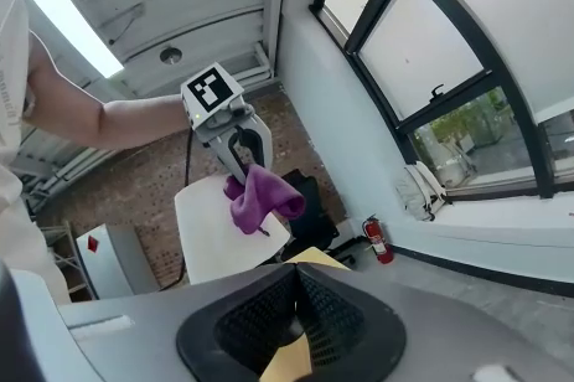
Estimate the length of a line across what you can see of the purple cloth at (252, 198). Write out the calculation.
Physical size ≈ 9.5 cm
Edges: (231, 206), (290, 185)
Apparent size = √((290 - 231)² + (206 - 185)²) = 63 px
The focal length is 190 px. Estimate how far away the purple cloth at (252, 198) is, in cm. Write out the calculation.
Depth = focal length · physical size / apparent size = 190 · 9.5 / 63 = 28.7 cm
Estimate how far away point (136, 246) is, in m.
1.765
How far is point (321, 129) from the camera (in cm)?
208.3
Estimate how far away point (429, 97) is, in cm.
104.5
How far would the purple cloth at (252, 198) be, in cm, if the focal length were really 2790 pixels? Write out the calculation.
Depth = focal length · physical size / apparent size = 2790 · 9.5 / 63 = 420.7 cm
